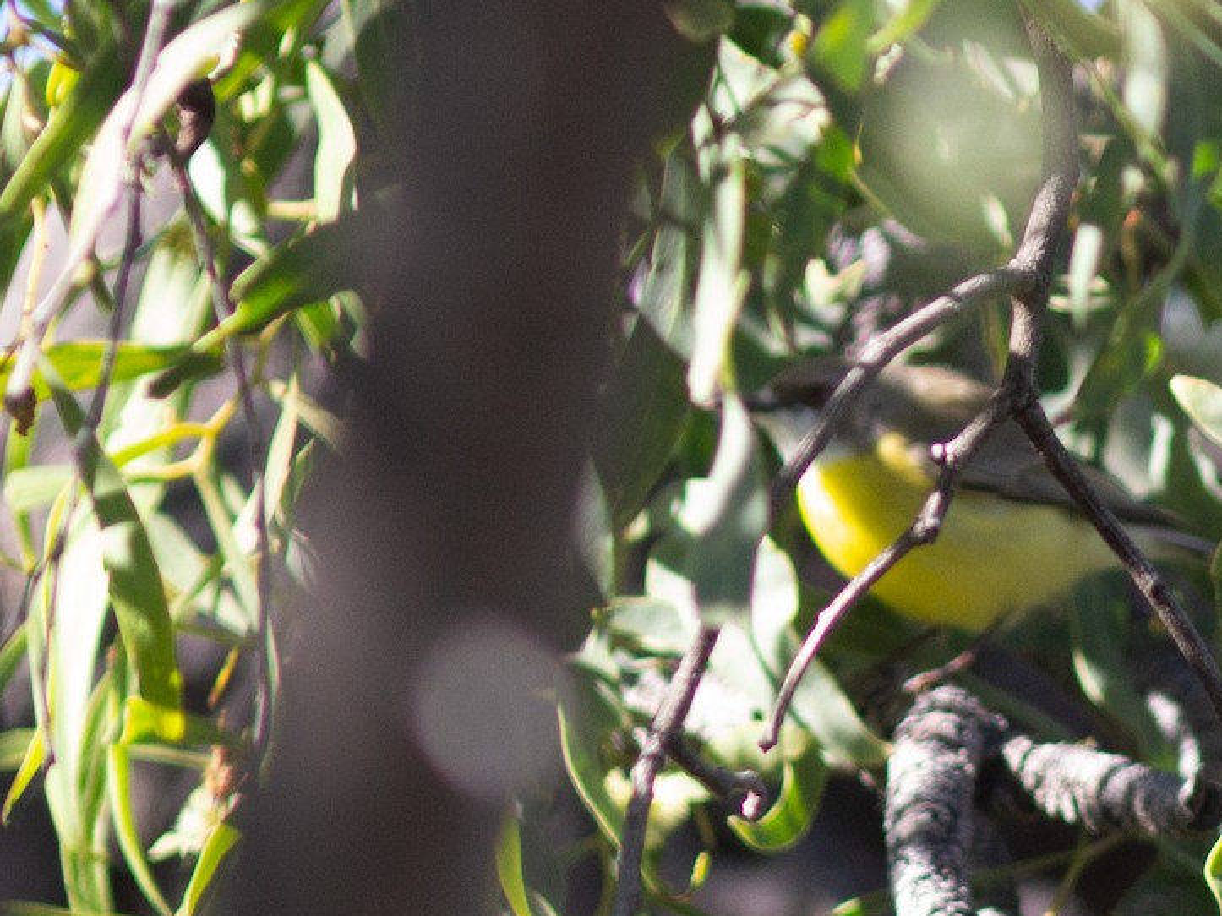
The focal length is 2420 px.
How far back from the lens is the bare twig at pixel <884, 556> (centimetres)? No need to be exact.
43 centimeters
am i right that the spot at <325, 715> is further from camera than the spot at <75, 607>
nope
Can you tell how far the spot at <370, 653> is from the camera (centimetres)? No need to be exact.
34 centimeters
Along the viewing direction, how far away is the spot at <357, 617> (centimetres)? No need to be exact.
34 centimeters
